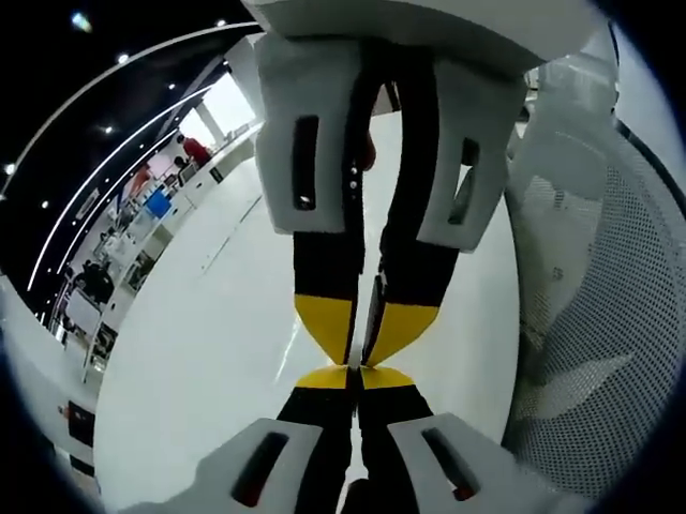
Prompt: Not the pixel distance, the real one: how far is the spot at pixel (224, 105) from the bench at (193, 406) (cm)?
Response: 598.1 cm

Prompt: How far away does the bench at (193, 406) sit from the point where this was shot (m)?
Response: 0.228 m

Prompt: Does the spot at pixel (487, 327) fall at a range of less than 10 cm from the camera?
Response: No

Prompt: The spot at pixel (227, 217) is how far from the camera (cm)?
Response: 60.5 cm

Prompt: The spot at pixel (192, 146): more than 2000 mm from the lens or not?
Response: Yes

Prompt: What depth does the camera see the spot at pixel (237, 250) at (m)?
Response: 0.446 m

